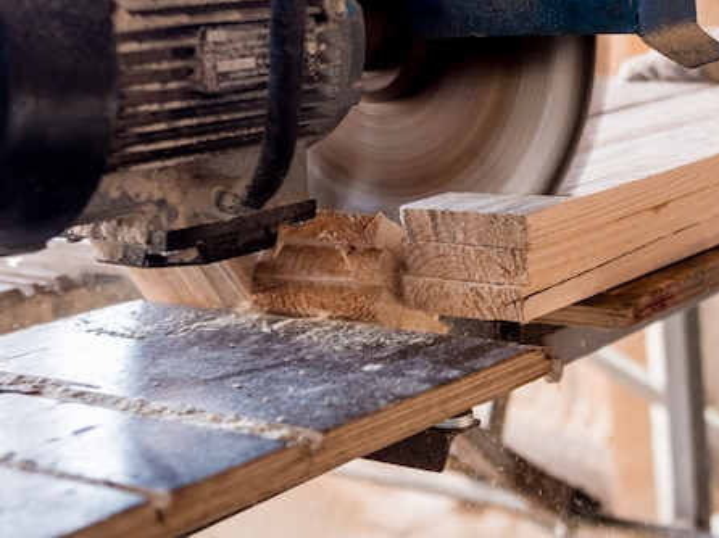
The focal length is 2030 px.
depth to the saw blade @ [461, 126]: 204 cm
